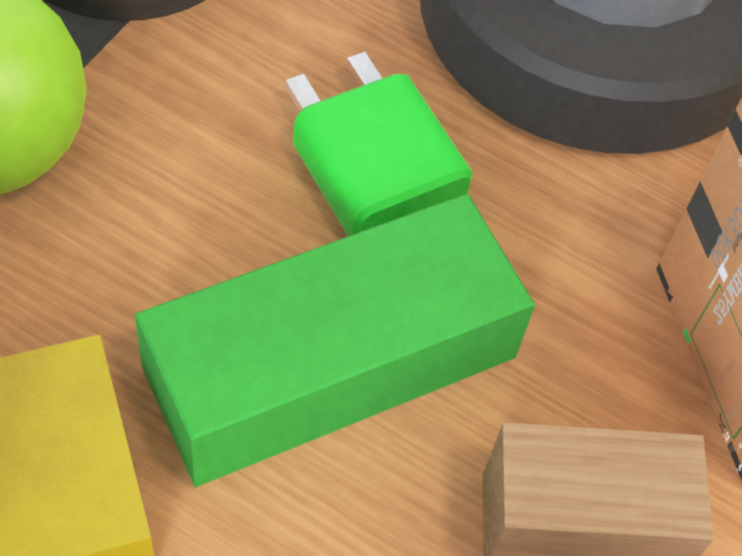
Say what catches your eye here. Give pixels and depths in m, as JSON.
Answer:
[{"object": "plug", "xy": [376, 148], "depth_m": 0.416}]

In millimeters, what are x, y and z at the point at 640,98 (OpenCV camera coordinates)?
(82, -54, 421)

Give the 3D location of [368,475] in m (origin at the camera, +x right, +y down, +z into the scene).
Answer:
(-0.001, 0.055, 0.385)

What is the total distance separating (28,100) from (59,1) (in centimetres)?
8.7

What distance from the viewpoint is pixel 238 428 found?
357mm

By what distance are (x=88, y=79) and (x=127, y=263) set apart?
7.1cm

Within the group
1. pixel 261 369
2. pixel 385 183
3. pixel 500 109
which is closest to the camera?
pixel 261 369

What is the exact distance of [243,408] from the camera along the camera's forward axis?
355 millimetres

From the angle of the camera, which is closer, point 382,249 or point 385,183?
point 382,249

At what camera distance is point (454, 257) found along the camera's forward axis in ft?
1.259

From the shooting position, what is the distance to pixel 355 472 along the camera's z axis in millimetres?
385

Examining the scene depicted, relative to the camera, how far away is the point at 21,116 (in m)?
0.382

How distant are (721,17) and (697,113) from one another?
0.032 m

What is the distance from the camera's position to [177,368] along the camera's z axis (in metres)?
0.359

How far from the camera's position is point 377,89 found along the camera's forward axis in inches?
16.82

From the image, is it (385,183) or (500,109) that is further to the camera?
(500,109)

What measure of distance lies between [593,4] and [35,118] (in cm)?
17.1

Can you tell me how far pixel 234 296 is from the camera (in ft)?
1.220
